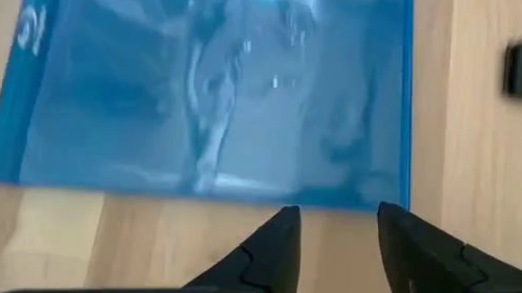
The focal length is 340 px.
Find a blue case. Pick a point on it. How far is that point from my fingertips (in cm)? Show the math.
Where the fingertips would meet: pixel (337, 212), depth: about 11.0 cm
Blue case: pixel (209, 77), depth: about 14.1 cm
Forward = object depth - fingertip depth = 14.1 - 11.0 = 3.1 cm
Right of the fingertips: about -5.1 cm
Down from the fingertips: about -5.1 cm
Distance = sqrt(forward^2 + right^2 + down^2) = sqrt(3.1^2 + (-5.1)^2 + (-5.1)^2) = 7.9 cm
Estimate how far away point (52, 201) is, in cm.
14.3
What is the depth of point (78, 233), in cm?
14.0
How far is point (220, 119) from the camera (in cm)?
13.8
